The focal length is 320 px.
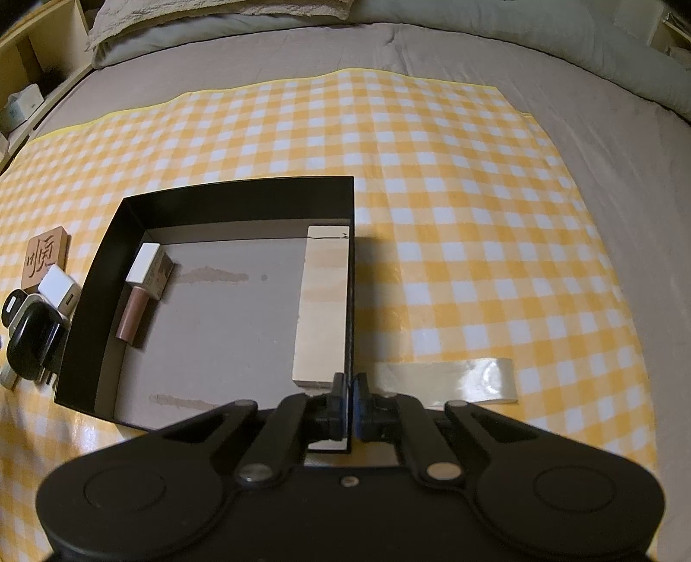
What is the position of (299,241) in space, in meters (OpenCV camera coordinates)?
(-0.046, -0.050, 0.267)

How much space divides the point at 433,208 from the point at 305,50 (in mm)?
467

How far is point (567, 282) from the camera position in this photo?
0.839 feet

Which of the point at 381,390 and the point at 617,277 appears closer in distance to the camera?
the point at 381,390

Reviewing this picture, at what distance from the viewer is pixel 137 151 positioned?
343 millimetres

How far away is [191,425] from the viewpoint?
0.067 metres

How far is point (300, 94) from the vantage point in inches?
14.95

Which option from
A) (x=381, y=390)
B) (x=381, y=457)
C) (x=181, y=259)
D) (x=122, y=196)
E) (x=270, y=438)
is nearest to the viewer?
(x=270, y=438)

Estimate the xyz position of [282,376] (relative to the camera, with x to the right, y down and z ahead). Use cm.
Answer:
(-4.9, 5.3, 21.8)

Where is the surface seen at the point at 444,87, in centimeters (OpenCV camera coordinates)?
(14.0, -32.5, 40.1)

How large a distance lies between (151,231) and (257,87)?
30.4cm

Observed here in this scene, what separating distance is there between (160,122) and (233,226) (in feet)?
0.997

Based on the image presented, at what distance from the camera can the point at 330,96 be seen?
36.8 cm

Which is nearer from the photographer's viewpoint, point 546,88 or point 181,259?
point 181,259

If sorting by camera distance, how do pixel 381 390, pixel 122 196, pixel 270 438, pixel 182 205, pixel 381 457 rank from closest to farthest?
pixel 270 438 → pixel 381 457 → pixel 381 390 → pixel 182 205 → pixel 122 196

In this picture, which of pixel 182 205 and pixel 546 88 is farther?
pixel 546 88

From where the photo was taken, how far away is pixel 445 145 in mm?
328

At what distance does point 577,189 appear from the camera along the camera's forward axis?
318 mm

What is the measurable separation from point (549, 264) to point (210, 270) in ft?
1.012

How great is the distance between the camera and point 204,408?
0.674 feet

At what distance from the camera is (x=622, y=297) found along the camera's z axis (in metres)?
0.250

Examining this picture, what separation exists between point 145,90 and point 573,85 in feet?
3.027

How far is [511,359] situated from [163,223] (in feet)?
1.030
